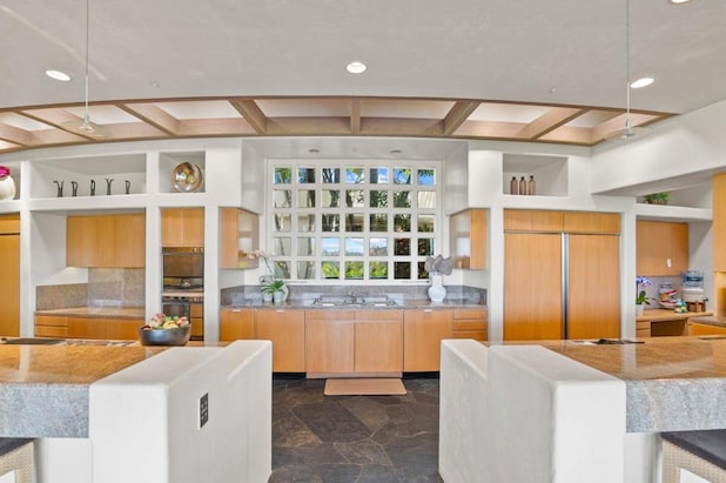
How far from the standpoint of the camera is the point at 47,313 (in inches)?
175

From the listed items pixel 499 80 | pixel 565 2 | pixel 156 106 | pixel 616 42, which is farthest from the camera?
pixel 156 106

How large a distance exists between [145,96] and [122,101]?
0.82 ft

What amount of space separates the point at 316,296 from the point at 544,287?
284 centimetres

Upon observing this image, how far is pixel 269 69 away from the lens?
2.62m

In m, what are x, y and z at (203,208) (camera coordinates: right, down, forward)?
(-1.83, -0.38, 4.12)

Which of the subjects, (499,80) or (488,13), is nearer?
(488,13)

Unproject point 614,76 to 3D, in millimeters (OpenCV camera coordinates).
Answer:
(1870, -1220, 2705)

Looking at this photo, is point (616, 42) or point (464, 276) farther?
point (464, 276)

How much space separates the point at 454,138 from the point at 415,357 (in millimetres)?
2576

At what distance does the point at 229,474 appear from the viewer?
1.59 meters

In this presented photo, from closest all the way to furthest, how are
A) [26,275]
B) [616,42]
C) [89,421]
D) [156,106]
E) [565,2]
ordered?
[89,421] < [565,2] < [616,42] < [156,106] < [26,275]

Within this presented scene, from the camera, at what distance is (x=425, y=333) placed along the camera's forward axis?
4241mm

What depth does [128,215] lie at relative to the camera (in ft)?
15.0

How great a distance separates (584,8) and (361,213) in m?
3.36

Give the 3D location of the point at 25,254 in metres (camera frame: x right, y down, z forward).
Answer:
(-4.21, 0.16, 4.45)

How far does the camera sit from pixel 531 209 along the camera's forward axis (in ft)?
14.1

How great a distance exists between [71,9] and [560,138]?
4392mm

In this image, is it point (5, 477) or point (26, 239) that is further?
point (26, 239)

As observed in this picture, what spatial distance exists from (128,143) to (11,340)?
8.94 ft

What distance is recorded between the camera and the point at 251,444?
1.95 meters

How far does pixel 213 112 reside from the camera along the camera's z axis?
12.9 ft

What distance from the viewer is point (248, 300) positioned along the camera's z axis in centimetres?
472
